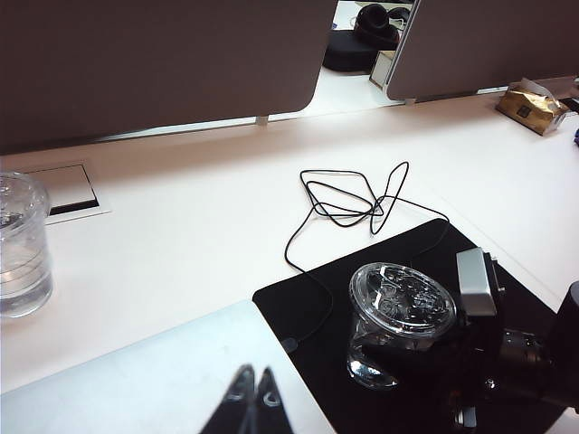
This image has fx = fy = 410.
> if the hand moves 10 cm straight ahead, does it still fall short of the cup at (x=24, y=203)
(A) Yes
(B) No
(A)
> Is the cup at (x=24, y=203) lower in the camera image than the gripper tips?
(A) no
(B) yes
(A)
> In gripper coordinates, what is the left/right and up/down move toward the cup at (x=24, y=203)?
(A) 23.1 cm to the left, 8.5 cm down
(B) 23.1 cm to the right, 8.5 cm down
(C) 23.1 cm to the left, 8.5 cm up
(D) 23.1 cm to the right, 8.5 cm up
(A)
